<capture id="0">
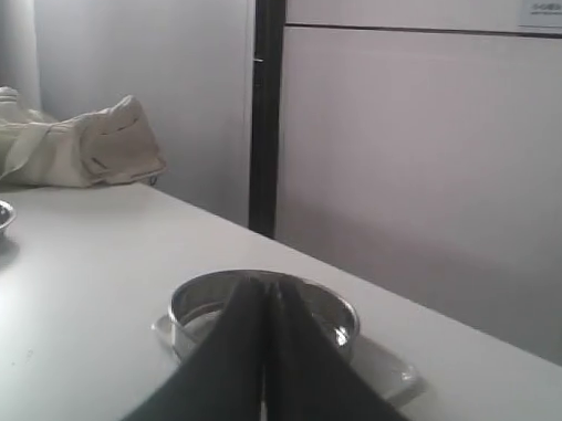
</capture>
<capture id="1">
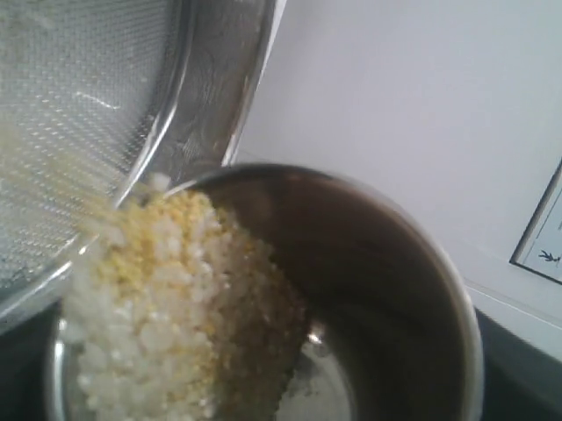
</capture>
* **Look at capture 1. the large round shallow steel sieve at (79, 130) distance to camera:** 0.2 m.
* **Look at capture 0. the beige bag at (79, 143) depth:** 1.3 m.
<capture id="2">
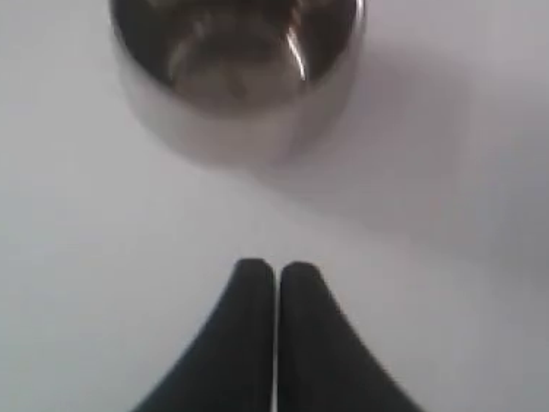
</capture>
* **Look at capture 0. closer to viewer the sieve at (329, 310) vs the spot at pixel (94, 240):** The sieve at (329, 310).
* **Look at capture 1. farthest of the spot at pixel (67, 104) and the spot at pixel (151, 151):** The spot at pixel (151, 151).
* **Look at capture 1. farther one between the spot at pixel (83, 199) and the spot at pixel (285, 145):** The spot at pixel (285, 145).
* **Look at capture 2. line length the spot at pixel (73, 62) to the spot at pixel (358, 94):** 0.1 m.
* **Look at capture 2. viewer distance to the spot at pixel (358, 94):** 0.3 m.
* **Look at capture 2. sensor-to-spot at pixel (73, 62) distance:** 0.3 m.
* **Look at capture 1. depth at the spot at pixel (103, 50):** 0.2 m.
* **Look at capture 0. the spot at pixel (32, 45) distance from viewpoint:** 2.6 m.
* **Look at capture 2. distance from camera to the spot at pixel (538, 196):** 0.3 m.
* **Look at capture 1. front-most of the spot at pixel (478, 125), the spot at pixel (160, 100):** The spot at pixel (160, 100).
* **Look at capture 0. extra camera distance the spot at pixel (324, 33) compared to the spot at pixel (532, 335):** 0.2 m.
